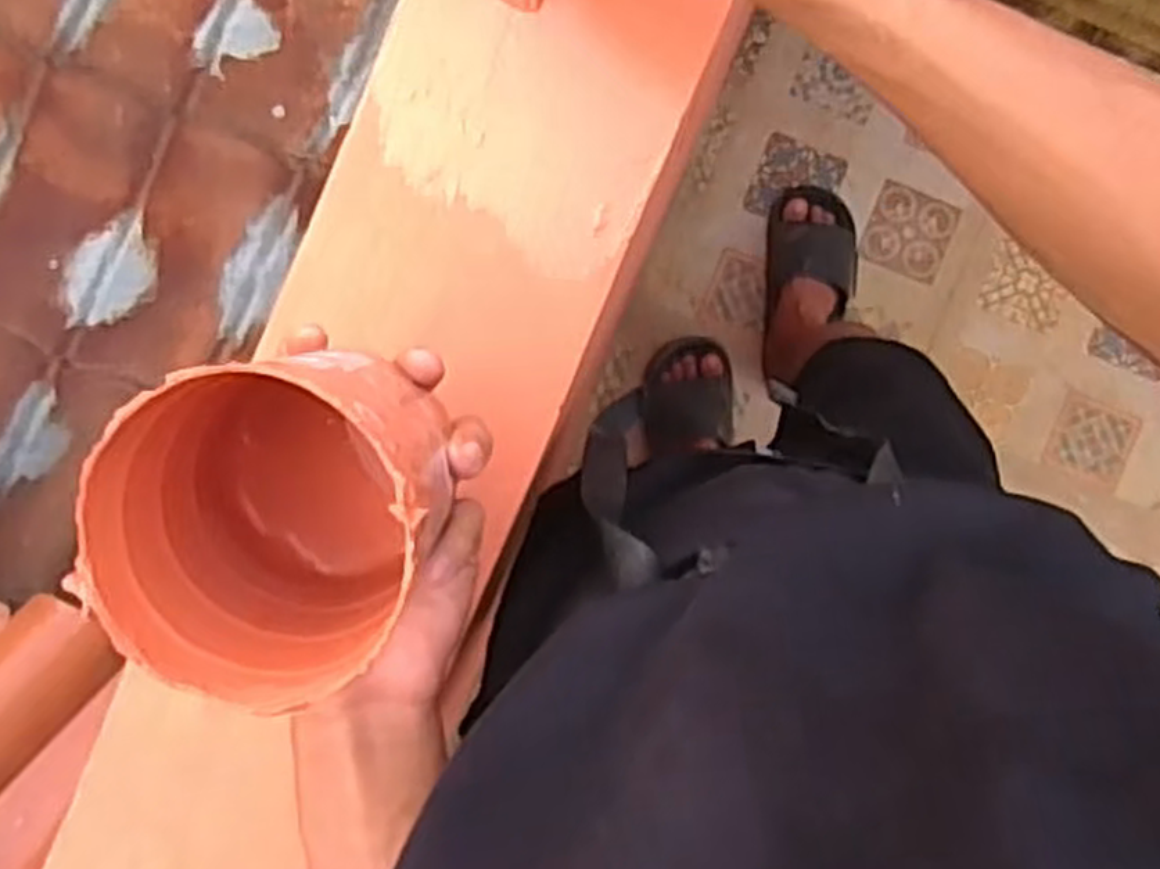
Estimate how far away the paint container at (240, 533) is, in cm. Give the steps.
Endpoints: (76, 508), (449, 508)
True size: about 11.7 cm
Size in pixels = 449 - 76 = 373 px
Focal length: about 1100 px
Distance = focal length * true size / size in pixels = 1100 * 11.7 / 373 = 34.5 cm
